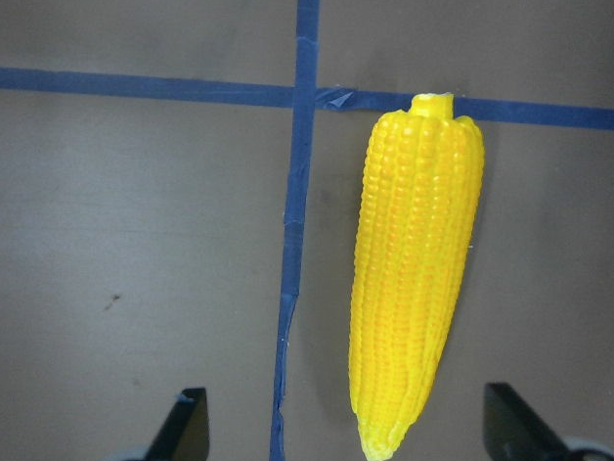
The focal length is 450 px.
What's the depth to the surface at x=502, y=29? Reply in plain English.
In camera coordinates, the surface at x=502, y=29 has a depth of 20.9 centimetres.
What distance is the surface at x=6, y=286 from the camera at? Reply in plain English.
From where the picture was taken, the surface at x=6, y=286 is about 24.1 centimetres away.
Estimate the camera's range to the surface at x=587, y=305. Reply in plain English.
The camera is separated from the surface at x=587, y=305 by 24.5 centimetres.
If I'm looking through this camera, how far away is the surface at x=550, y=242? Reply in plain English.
From the lens, the surface at x=550, y=242 is about 23.5 centimetres away.
